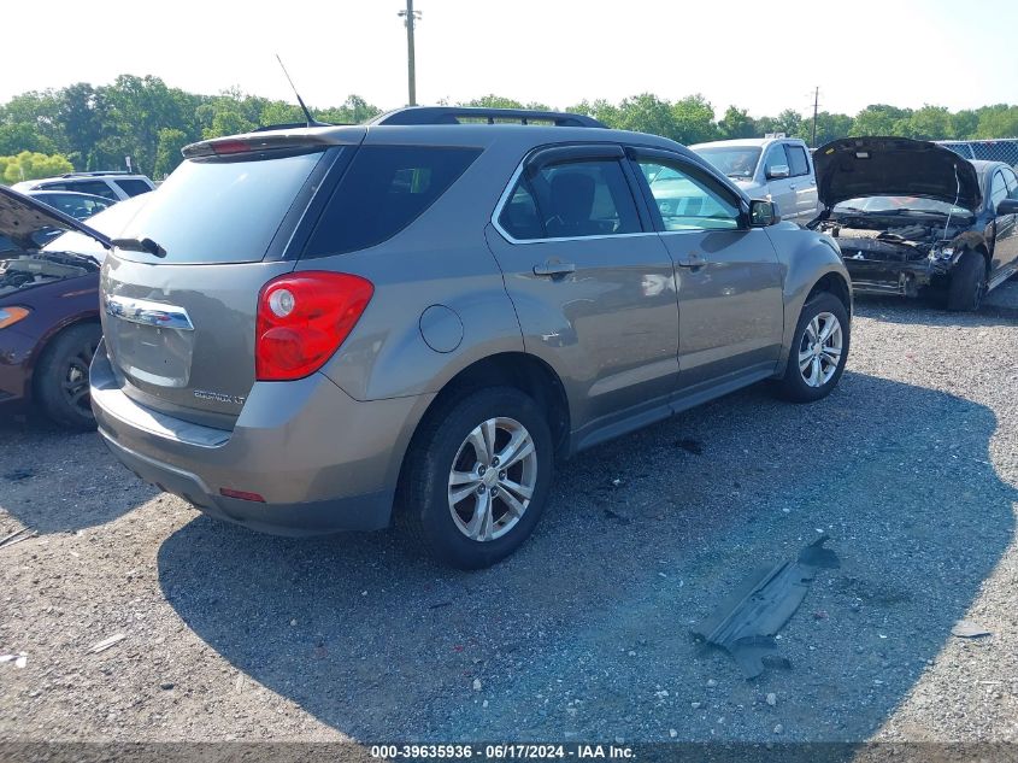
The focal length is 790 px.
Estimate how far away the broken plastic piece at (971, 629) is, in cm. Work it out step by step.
Endpoints: (951, 629), (991, 633)
Actual span ≈ 15.1 cm
Span in the image = sqrt((991 - 951)^2 + (633 - 629)^2) = 40 px
Distance from the camera = focal length * actual span / span in the image = 790 * 15.1 / 40 = 298.2 cm
